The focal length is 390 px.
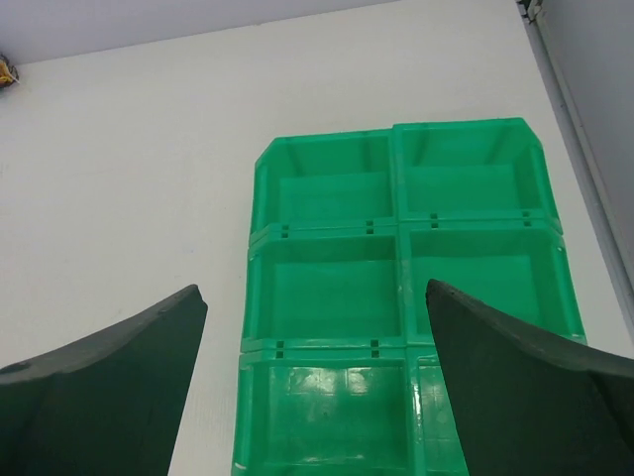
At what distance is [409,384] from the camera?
1.092 ft

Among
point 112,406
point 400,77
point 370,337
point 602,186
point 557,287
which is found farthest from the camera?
point 400,77

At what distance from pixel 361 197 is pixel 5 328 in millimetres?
494

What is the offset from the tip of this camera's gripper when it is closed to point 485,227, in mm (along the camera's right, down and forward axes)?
(166, -33, 229)

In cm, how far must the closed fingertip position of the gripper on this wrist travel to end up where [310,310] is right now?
30.8

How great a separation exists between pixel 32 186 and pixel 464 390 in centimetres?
68.2

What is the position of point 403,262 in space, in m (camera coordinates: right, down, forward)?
(0.082, 0.018, 0.371)

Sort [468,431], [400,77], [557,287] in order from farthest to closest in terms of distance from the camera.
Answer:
[400,77] > [557,287] > [468,431]

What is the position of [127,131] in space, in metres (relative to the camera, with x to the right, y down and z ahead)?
(-0.295, -0.173, 0.594)

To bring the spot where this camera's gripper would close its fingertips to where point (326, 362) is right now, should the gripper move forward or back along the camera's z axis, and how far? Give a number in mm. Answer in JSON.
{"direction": "forward", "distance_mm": 211}

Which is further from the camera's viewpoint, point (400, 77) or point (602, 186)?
point (400, 77)

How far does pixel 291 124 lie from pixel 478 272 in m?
0.321

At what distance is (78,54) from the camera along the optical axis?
0.680m

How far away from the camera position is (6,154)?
614 millimetres

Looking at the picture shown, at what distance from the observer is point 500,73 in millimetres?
535

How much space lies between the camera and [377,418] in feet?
1.313

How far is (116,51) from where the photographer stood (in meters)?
0.664

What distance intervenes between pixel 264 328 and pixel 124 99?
45.6 cm

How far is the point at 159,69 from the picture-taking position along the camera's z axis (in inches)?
24.88

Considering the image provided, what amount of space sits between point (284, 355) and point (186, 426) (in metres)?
0.166

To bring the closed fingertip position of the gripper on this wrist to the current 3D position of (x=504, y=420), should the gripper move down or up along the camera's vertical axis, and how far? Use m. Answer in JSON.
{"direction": "down", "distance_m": 0.023}

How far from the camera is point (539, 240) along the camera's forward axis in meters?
0.397

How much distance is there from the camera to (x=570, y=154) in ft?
1.656

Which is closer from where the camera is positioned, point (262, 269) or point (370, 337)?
point (370, 337)

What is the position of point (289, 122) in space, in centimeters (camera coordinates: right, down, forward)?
(-4.1, -17.4, 55.5)

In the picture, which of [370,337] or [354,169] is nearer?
[370,337]

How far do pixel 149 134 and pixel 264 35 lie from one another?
0.246m
